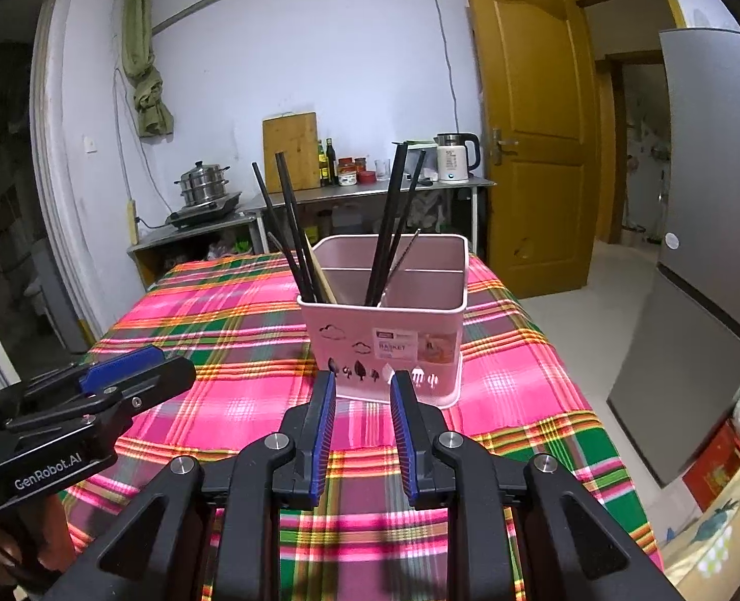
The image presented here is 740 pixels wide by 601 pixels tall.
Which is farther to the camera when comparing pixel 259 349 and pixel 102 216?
pixel 102 216

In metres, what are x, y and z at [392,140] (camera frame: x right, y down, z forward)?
(0.133, -0.897, 1.605)

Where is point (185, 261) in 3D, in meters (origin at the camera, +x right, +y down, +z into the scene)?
(-0.977, -0.212, 1.453)

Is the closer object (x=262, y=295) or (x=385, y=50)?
(x=262, y=295)

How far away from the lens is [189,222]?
4.249 ft

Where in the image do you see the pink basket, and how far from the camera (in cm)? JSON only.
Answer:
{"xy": [388, 340], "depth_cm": 26.4}

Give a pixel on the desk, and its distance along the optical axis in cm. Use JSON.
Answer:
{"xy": [240, 337], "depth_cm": 42.3}

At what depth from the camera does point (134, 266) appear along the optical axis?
50.35 inches

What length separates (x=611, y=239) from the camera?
2.446 m

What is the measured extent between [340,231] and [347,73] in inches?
36.74

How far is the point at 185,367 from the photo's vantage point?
0.445ft

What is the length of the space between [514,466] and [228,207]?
163.0 cm

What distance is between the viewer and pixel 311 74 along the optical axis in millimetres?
1395

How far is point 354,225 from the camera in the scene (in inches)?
66.65

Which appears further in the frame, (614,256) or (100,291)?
(614,256)

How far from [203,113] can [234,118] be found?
0.209m

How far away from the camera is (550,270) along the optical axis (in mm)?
1691

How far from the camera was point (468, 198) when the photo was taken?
1.586 metres

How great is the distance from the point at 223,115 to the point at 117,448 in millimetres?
1803
